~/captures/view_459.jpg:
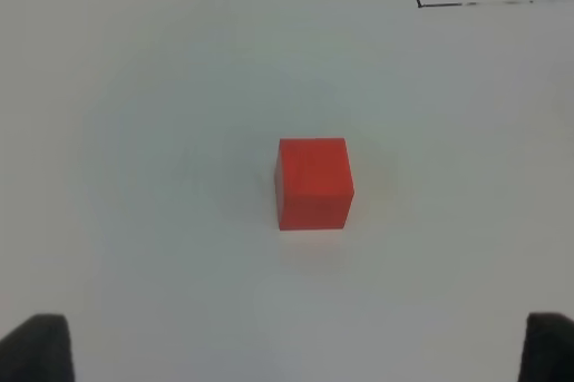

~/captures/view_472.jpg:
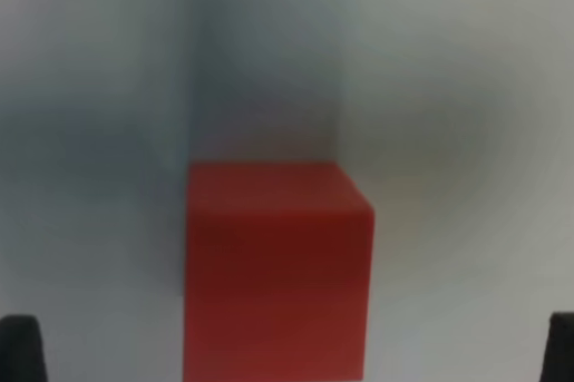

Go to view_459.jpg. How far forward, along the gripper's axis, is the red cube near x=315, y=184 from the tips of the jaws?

about 23.7 centimetres

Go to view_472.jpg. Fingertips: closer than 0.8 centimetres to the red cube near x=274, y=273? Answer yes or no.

no

